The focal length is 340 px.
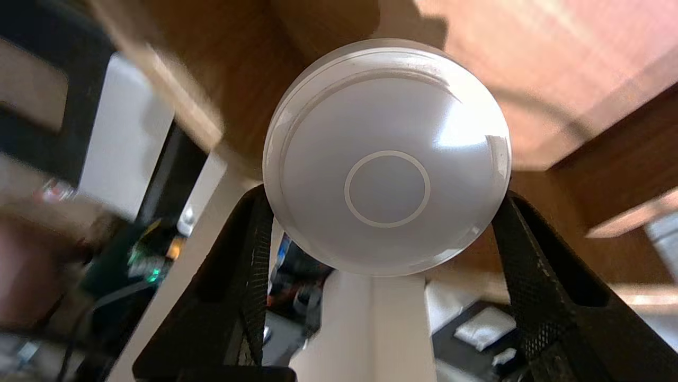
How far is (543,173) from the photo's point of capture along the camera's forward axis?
0.250 meters

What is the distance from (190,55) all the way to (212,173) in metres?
0.190

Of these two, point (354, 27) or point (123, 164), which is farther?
point (123, 164)

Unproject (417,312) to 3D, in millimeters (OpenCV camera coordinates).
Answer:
(47, 71, 205)

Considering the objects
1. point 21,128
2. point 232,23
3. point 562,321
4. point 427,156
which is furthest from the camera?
point 21,128

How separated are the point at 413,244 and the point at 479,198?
0.025 metres

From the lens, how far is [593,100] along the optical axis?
0.702ft

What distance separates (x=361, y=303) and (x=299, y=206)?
0.421 feet

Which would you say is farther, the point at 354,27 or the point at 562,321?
the point at 354,27

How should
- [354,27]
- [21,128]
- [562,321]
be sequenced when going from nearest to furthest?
[562,321] → [354,27] → [21,128]

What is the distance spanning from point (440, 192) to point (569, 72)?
0.557 feet

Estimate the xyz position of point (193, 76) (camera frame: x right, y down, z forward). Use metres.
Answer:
(-0.062, -0.050, 0.143)

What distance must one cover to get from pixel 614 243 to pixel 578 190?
42mm

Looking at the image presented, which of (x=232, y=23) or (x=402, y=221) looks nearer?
(x=402, y=221)

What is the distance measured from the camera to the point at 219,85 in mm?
155

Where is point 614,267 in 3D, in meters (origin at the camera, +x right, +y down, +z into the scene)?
(0.156, 0.041, 0.190)

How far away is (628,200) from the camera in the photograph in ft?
0.643

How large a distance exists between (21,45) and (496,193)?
1.114 feet

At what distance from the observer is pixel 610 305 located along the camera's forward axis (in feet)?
0.230

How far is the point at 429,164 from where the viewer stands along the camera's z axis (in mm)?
96

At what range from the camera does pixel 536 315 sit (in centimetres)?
8.2

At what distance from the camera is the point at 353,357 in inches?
7.59

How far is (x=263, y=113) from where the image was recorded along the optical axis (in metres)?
0.179
